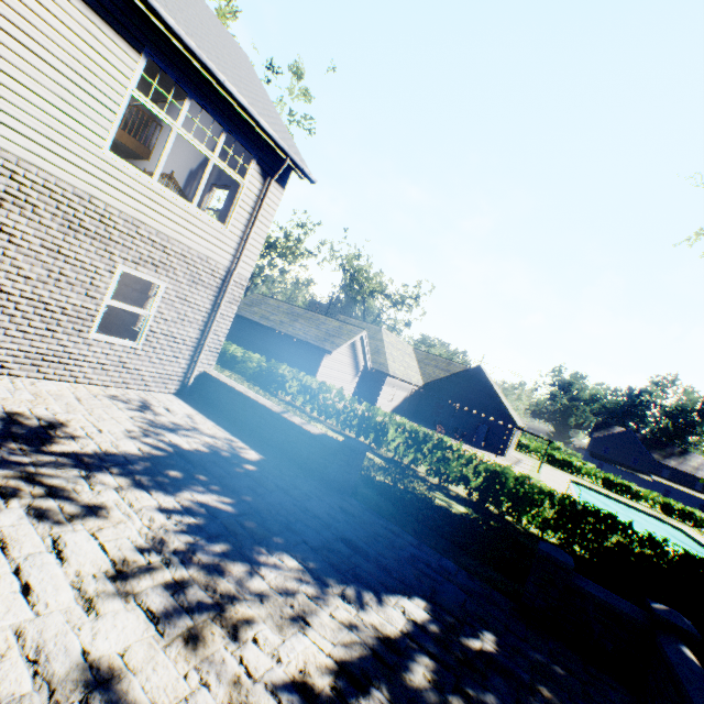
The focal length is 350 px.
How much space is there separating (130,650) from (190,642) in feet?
1.38

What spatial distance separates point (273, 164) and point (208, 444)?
718cm

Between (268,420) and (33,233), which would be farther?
(268,420)

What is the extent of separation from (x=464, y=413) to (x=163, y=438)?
113 ft

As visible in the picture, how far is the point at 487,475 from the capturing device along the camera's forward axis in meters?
13.5

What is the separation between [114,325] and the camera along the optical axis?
12.3m

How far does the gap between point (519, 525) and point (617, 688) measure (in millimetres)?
9917

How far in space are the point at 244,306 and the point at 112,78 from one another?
22.2 meters

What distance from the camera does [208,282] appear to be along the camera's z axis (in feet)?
28.8

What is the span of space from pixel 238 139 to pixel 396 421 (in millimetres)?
12126

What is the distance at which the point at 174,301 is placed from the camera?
8227 mm

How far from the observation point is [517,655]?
13.6ft

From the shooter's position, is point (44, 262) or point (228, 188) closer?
point (44, 262)

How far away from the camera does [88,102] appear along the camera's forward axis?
596 cm

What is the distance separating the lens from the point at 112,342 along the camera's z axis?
7.43m

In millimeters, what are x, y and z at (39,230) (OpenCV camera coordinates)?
(-5296, -2057, 5957)

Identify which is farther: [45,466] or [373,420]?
[373,420]

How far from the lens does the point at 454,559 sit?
6129 mm

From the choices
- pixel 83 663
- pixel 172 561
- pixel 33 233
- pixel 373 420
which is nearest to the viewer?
pixel 83 663

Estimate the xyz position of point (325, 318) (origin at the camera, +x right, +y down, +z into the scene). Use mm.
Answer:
(-1981, -2466, 25875)

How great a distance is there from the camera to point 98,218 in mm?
6566

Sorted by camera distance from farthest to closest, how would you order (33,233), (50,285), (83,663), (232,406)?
1. (232,406)
2. (50,285)
3. (33,233)
4. (83,663)

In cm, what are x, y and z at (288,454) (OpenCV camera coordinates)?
(-137, 223, 762)
